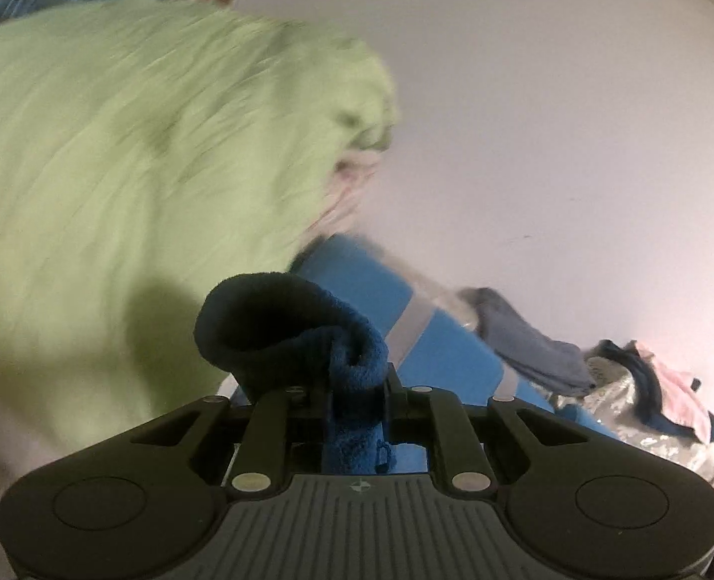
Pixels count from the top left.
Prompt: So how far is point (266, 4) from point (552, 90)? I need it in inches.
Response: 34 inches

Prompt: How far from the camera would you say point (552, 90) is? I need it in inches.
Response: 30 inches

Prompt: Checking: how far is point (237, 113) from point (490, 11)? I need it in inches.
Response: 36 inches

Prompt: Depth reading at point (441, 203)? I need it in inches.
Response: 34 inches

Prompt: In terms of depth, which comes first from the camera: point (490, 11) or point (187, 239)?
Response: point (187, 239)

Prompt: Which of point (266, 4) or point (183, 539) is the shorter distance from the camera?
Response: point (183, 539)

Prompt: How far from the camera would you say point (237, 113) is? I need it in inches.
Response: 10 inches

